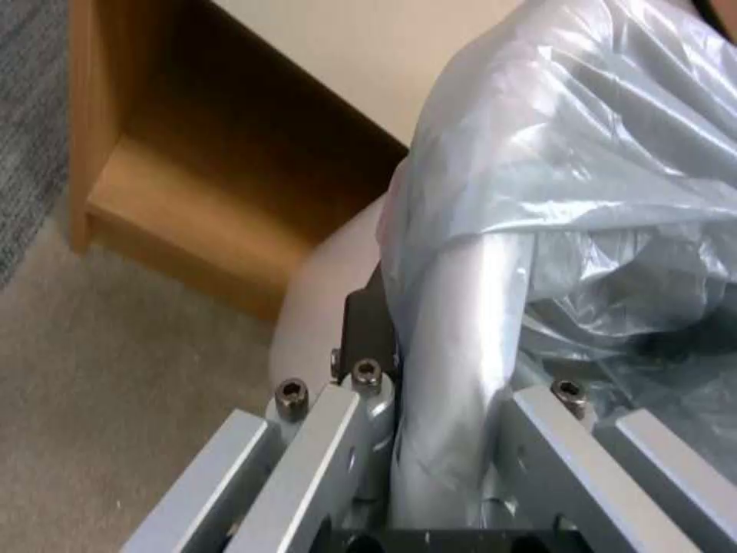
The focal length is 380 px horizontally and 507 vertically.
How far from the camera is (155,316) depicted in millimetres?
407

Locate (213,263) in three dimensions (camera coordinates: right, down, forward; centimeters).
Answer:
(-16.4, -1.0, 39.3)

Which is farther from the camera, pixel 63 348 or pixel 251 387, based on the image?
pixel 251 387

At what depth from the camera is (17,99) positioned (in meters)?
0.409

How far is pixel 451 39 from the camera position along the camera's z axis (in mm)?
195

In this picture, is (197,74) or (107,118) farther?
(197,74)

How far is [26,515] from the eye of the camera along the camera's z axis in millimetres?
297

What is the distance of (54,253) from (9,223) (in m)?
0.043

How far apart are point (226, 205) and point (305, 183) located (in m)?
0.121

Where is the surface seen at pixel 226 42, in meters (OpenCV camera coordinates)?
(-0.207, -0.254, 0.535)

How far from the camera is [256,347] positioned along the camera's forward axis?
0.461 m

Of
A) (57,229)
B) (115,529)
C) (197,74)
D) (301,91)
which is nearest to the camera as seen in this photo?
(115,529)

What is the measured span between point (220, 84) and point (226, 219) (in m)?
0.167

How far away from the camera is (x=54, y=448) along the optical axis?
1.055 ft

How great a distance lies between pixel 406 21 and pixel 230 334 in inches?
13.82

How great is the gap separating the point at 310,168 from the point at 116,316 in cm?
27.5

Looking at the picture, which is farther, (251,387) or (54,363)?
(251,387)

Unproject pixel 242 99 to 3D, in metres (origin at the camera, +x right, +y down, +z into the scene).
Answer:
(-0.173, -0.182, 0.509)

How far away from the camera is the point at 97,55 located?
0.880 ft

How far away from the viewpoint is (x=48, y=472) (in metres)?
0.314

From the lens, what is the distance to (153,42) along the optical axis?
0.393 metres

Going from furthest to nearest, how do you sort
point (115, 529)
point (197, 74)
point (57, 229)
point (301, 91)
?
point (301, 91) > point (197, 74) > point (57, 229) > point (115, 529)

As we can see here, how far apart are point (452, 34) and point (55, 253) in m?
0.414
